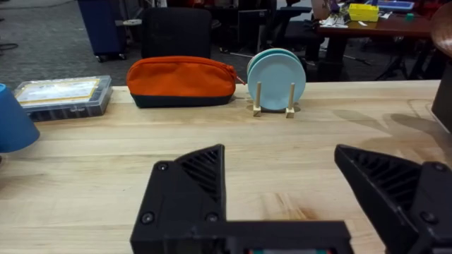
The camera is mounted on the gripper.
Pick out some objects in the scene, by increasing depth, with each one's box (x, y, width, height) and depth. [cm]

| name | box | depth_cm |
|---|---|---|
| brown wooden desk | [0, 80, 452, 174] | 38.8 |
| blue cup | [0, 84, 40, 68] | 45.3 |
| light blue plate | [248, 54, 58, 56] | 51.1 |
| light blue plate | [246, 48, 53, 27] | 51.9 |
| clear plastic organizer box | [15, 75, 97, 46] | 54.4 |
| orange pencil case | [126, 56, 111, 52] | 55.2 |
| black chair | [141, 7, 70, 52] | 125.9 |
| yellow box | [348, 4, 31, 18] | 163.5 |
| brown wooden desk | [311, 0, 120, 80] | 206.7 |

